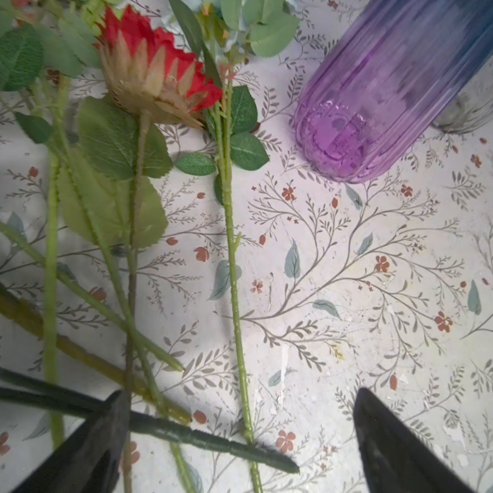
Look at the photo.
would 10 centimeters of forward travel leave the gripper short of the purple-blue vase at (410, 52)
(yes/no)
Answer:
Yes.
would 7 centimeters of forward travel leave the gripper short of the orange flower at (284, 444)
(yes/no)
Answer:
No.
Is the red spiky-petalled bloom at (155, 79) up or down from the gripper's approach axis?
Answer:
Up.
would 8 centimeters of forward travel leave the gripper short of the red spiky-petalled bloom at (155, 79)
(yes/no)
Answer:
Yes.
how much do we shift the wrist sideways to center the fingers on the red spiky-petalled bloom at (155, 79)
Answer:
0.053 meters left.
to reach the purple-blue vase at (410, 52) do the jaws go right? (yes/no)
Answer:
Yes.
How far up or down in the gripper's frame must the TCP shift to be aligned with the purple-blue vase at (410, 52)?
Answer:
0.112 meters up.
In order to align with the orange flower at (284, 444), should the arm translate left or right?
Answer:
Right.
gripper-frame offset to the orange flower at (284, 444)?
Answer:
0.033 meters right, then 0.113 meters down, then 0.052 meters forward.
